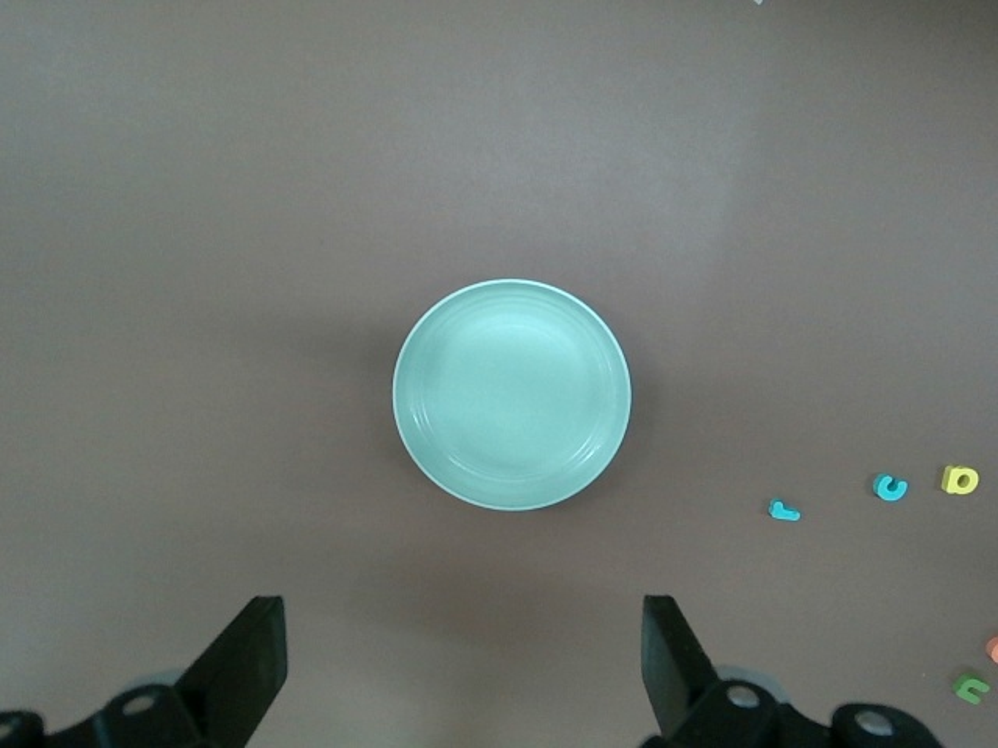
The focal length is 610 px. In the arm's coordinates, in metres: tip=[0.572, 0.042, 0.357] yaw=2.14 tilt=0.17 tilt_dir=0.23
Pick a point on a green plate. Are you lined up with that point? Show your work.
Green plate: pixel (510, 388)
Spot straight below the gripper: (515, 350)
Offset right in the picture: about -0.004 m
Offset up in the picture: about -0.033 m
Picture right, in the arm's axes = (cos(yaw), sin(yaw)) = (cos(2.14), sin(2.14)) = (-0.539, 0.842)
Picture up, in the arm's axes = (-sin(yaw), cos(yaw)) = (-0.842, -0.539)
Move = offset right * picture right + offset up * picture up = -0.004 * (-0.539, 0.842) + (-0.033) * (-0.842, -0.539) = (0.030, 0.014) m
Target = tip + move = (0.572, 0.042) + (0.030, 0.014) = (0.602, 0.056) m
Distance to move = sqrt(0.030^2 + 0.014^2) = 0.033 m
Lined up (within 0.02 m)? 0.033 >= 0.02, so no
